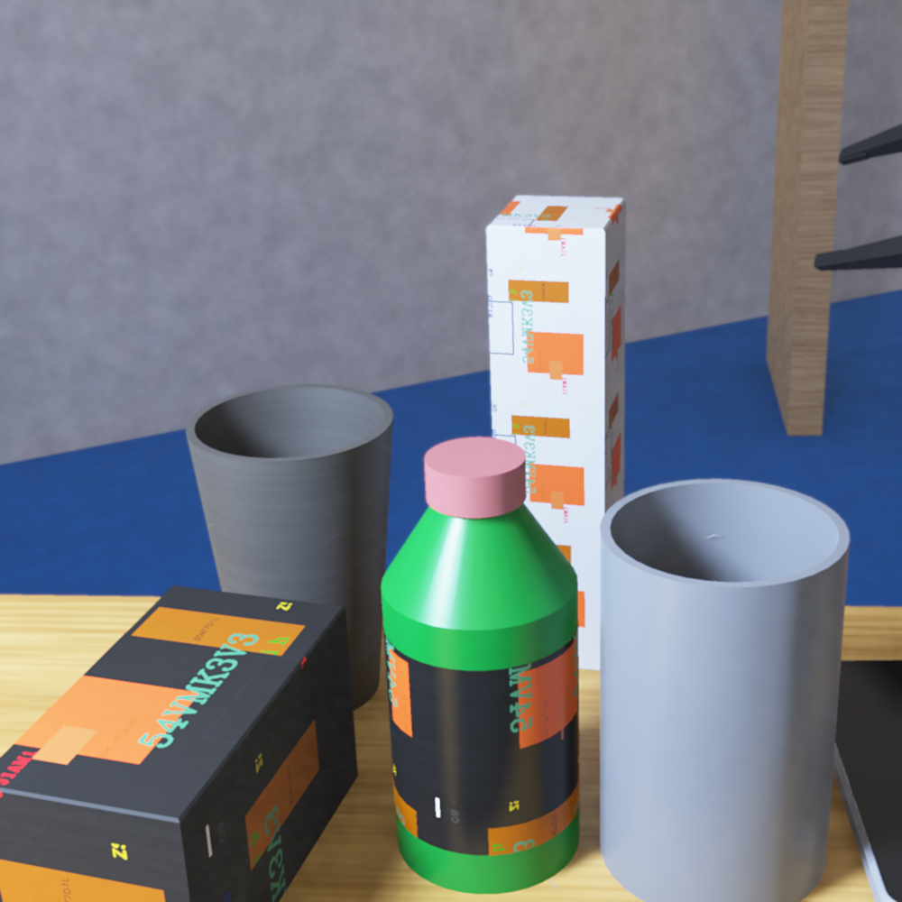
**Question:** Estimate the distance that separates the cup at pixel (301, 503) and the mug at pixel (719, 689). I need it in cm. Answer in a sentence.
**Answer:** It's about 16.6 centimetres.

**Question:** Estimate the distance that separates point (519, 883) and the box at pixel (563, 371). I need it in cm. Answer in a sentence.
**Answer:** It's about 18.1 centimetres.

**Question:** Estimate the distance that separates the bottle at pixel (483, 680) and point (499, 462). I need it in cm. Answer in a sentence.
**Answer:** It's about 6.4 centimetres.

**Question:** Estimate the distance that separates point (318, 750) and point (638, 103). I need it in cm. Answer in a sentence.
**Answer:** It's about 301.3 centimetres.

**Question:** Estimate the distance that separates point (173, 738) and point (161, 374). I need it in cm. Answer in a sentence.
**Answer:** It's about 271.8 centimetres.

